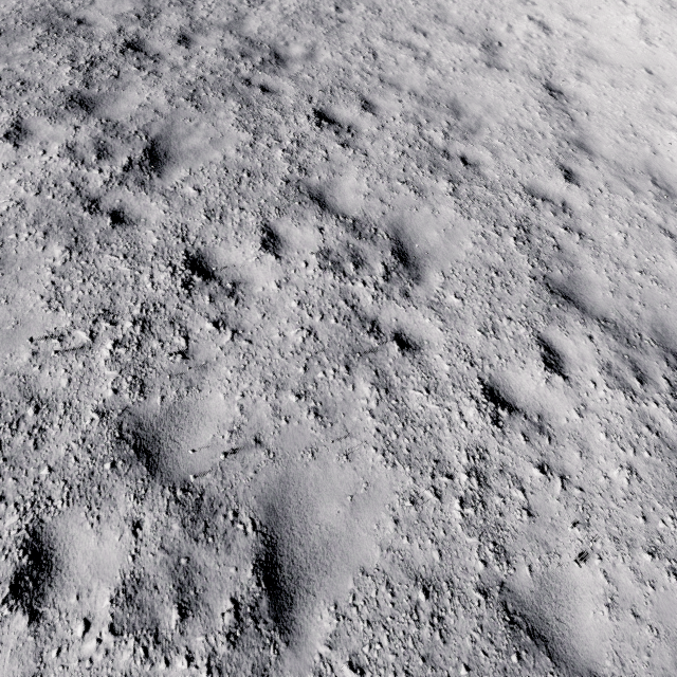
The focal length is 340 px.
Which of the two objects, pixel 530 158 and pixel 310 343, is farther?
pixel 530 158

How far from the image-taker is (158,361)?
3709 millimetres

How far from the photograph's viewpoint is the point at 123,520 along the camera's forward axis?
118 inches

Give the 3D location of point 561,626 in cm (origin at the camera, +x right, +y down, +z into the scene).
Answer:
(212, 274, 322)

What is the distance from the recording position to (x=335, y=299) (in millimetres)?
4480

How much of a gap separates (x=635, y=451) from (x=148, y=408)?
5597mm

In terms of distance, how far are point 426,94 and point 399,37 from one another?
267 centimetres

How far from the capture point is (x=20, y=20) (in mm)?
6594

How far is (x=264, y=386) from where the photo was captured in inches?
149

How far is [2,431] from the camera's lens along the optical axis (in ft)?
10.4

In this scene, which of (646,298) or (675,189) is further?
(675,189)

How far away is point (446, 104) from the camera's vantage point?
715cm

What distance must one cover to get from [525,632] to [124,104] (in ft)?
29.3

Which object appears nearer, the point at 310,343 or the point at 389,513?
the point at 389,513

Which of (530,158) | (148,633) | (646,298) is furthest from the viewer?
(530,158)

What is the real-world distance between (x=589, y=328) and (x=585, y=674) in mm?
3878

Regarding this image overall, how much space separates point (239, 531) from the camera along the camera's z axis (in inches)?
123

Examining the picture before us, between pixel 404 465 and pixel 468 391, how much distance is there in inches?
48.7

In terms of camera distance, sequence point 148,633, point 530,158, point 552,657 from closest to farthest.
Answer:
point 148,633 < point 552,657 < point 530,158

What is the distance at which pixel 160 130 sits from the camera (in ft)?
18.0

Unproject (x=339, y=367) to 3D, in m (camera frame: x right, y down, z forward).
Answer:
(0.01, 0.35, 4.05)

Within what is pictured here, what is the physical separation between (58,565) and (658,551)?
5803 mm

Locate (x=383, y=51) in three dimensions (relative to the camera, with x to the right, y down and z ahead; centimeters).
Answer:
(107, -682, 804)
